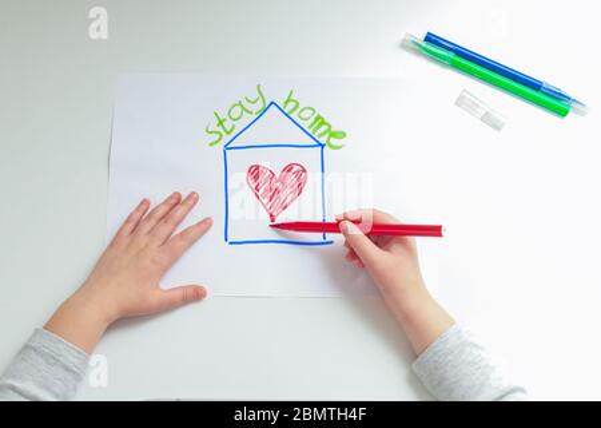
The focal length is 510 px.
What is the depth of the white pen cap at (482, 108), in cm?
70.4
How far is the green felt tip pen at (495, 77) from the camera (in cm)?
71.8
